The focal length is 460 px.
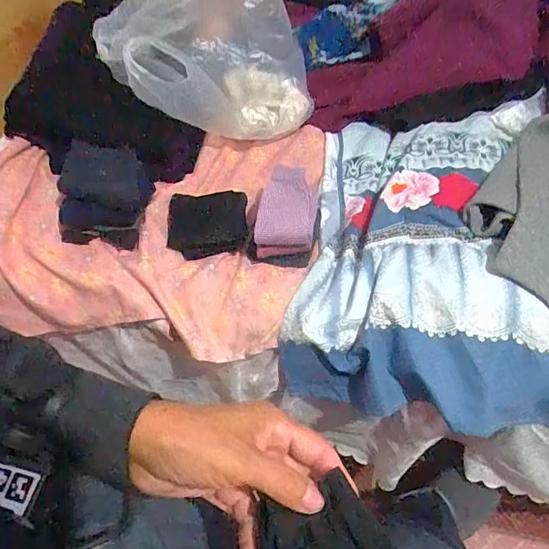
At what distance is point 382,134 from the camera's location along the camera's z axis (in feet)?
2.623

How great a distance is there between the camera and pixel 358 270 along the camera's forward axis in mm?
628

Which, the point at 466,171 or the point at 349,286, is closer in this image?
the point at 349,286

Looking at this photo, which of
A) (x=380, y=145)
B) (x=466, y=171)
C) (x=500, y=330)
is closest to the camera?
(x=500, y=330)

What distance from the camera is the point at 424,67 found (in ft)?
2.554

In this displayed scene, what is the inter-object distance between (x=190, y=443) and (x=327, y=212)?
486mm

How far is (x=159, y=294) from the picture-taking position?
2.088 feet

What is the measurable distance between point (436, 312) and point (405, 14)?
51.0cm

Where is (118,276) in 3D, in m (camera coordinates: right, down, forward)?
(-0.217, 0.003, 0.641)

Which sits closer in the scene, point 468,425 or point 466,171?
point 468,425

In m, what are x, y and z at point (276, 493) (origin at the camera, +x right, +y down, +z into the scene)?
(0.001, 0.138, 0.291)

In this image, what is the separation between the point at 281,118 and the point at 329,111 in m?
0.093

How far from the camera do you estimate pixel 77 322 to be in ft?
2.207

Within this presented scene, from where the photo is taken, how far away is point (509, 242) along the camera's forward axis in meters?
0.591

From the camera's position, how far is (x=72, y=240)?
679mm

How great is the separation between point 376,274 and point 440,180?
18.6 cm

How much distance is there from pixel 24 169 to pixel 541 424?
793 millimetres

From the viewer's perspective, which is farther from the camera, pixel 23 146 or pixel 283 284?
pixel 23 146

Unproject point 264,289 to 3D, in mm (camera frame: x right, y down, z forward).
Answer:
(-14, 21, 642)

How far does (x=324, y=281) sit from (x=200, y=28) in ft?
1.664

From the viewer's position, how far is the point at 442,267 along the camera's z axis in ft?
2.002

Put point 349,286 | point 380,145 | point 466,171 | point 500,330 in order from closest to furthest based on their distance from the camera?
point 500,330
point 349,286
point 466,171
point 380,145

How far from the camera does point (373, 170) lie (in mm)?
747
